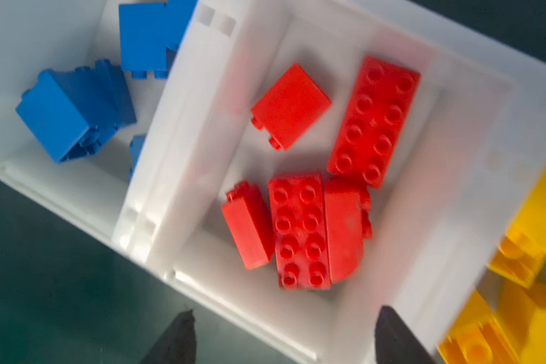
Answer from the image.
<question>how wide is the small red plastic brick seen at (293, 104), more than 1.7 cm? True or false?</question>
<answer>true</answer>
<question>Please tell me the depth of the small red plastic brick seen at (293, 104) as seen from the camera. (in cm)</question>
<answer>18.9 cm</answer>
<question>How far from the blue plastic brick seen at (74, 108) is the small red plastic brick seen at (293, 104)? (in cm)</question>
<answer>12.2 cm</answer>
